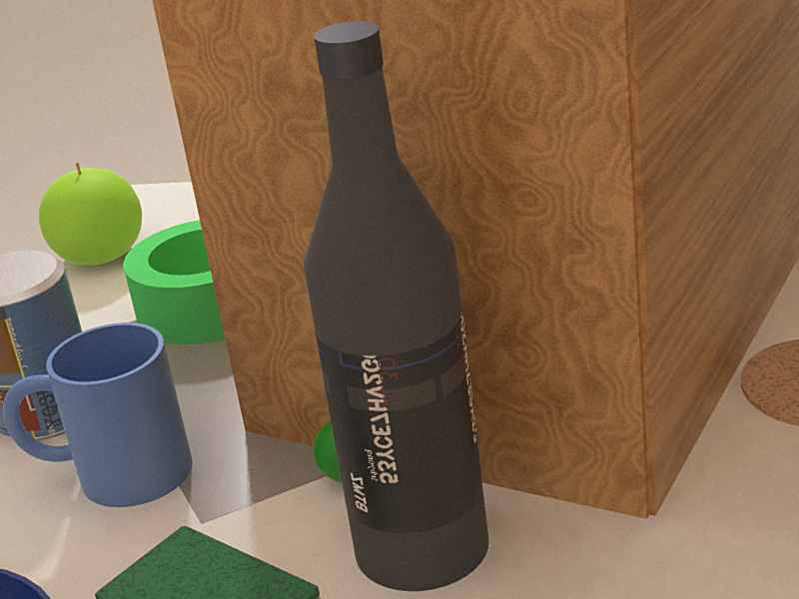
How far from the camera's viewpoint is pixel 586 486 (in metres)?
0.771

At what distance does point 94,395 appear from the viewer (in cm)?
79.3

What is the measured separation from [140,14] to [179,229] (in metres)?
3.156

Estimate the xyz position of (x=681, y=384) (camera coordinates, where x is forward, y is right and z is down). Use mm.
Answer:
(774, 161, 49)

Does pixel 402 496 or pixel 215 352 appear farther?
pixel 215 352

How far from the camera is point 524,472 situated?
2.588 ft

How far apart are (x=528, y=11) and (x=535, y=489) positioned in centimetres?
28.9

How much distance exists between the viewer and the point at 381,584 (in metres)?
0.740

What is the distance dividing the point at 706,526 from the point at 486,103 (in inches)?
10.48

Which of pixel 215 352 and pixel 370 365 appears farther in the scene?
pixel 215 352

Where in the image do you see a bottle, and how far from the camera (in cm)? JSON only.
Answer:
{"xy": [391, 339], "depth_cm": 65.6}

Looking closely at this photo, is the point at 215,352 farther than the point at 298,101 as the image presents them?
Yes

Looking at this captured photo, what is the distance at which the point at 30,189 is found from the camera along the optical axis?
2959 millimetres

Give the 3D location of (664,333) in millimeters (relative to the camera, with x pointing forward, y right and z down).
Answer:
(731, 143, 19)

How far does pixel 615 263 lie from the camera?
2.260 ft

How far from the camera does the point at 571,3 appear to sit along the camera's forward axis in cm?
63.1

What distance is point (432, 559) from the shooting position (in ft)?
2.372

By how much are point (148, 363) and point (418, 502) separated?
7.79 inches
